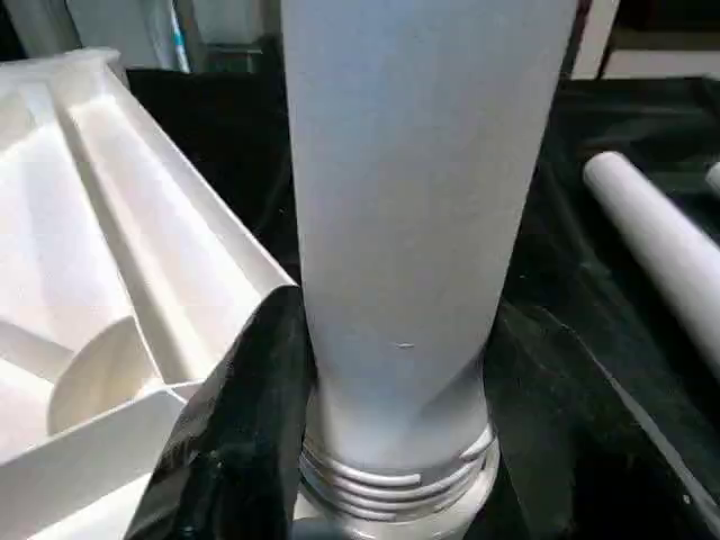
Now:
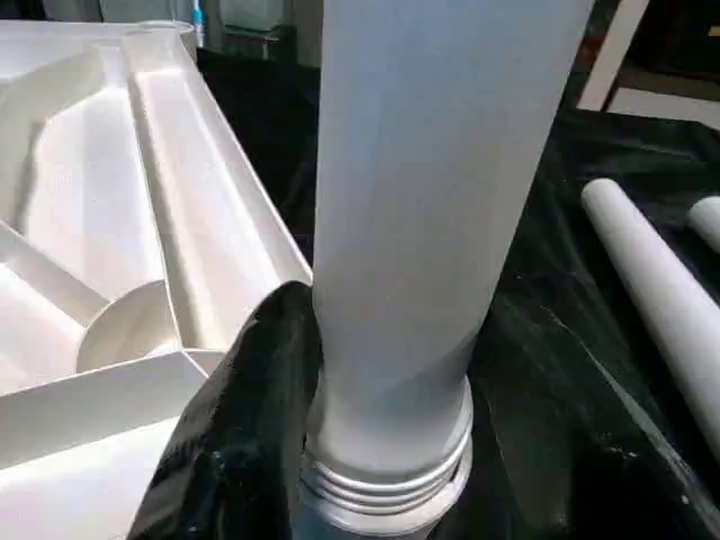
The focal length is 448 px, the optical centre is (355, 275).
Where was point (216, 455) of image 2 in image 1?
on the gripper
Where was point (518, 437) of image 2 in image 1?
on the gripper
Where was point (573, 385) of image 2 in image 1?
on the gripper
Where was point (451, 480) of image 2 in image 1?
on the gripper
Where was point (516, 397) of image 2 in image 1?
on the gripper
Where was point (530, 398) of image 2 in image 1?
on the gripper
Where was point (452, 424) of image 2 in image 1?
on the gripper
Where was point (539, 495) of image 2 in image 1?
on the gripper
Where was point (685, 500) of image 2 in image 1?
on the gripper
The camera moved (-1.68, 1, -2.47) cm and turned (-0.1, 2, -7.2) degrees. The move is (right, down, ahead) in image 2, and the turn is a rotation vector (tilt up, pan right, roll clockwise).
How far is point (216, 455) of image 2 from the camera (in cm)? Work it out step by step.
Same point in image 1: it moves with the camera, so can't triangulate
Depth by eye ~ 4.8 cm
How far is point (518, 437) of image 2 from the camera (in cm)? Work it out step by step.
Same point in image 1: it moves with the camera, so can't triangulate
Depth by eye ~ 6.5 cm
